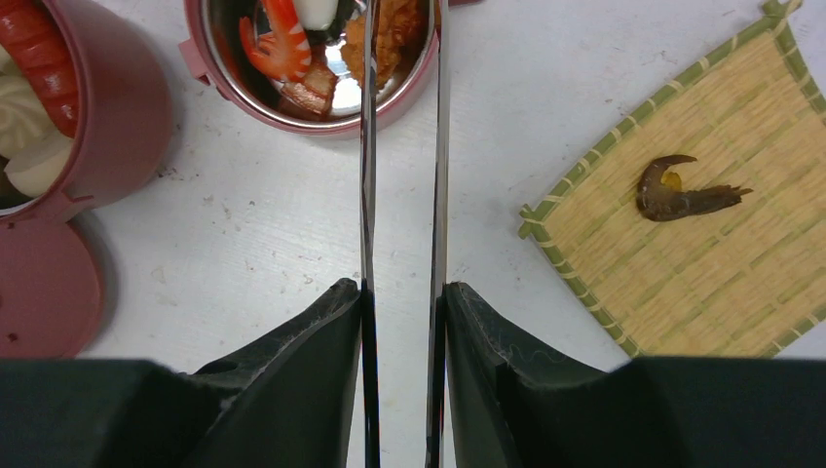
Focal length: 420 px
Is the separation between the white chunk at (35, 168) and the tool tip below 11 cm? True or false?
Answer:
False
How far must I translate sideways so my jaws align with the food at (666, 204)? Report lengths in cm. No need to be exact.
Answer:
18 cm right
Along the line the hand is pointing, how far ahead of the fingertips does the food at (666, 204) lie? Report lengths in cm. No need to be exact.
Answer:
Roughly 12 cm
